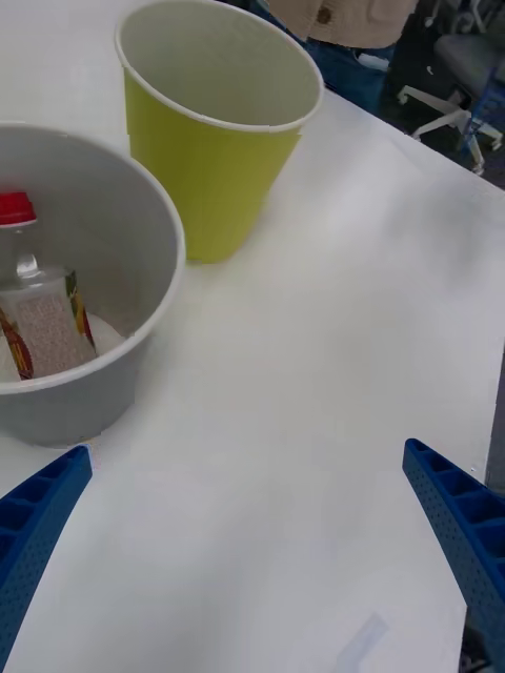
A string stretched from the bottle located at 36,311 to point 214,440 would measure 8.7 inches.
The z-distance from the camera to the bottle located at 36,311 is 14.4 inches.
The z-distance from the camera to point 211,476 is 17.2 inches.
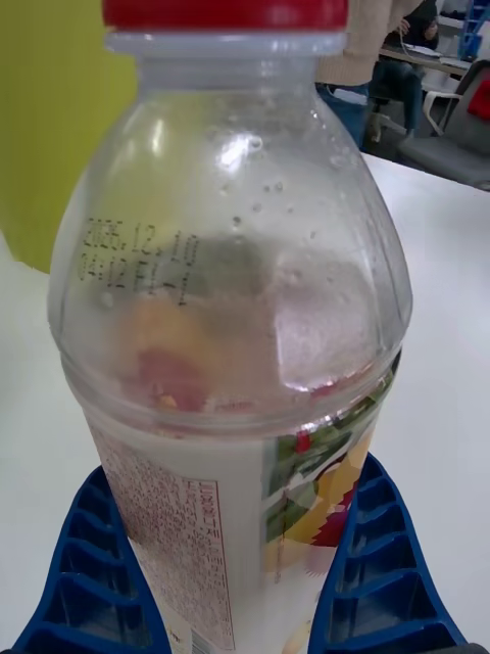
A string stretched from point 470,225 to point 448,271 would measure 5.7 inches.
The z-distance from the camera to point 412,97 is 103.6 inches.
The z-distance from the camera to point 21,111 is 9.6 inches.
